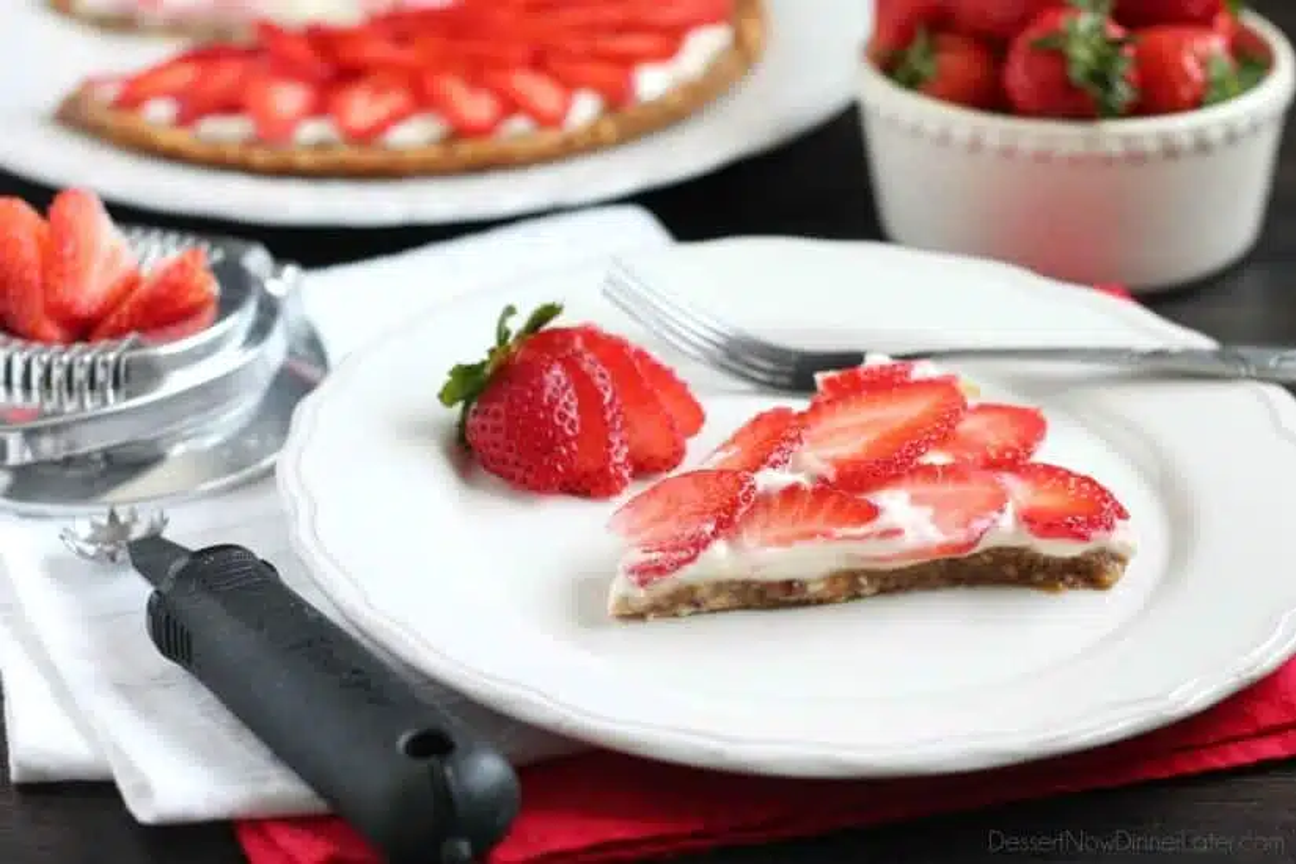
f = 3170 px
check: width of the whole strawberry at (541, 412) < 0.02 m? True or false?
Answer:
False.
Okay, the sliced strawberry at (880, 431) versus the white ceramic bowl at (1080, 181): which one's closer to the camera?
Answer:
The sliced strawberry.
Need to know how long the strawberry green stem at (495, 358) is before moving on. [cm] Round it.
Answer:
3 cm.
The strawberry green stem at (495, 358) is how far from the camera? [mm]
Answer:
700 mm.
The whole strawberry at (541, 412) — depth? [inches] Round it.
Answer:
27 in.
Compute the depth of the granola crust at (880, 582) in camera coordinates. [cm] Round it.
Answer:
64 cm.
